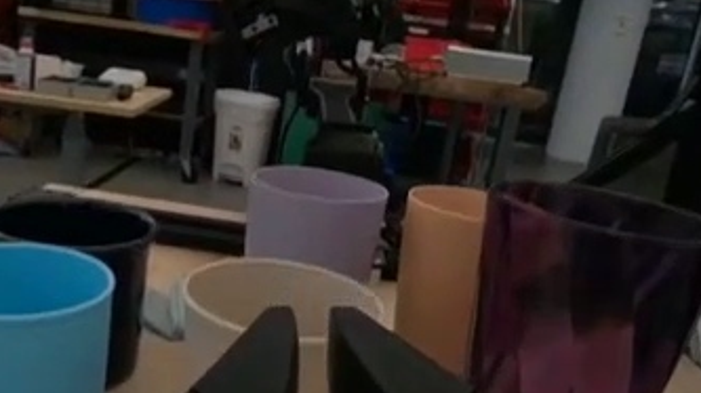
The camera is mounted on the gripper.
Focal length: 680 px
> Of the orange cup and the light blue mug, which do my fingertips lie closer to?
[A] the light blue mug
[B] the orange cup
[A]
